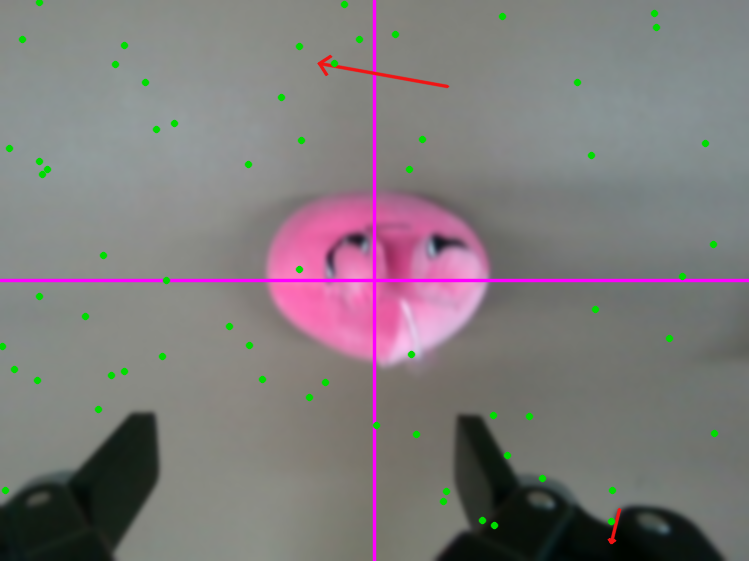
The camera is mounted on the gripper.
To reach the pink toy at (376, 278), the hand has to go right.
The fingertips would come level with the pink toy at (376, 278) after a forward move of 182 millimetres.
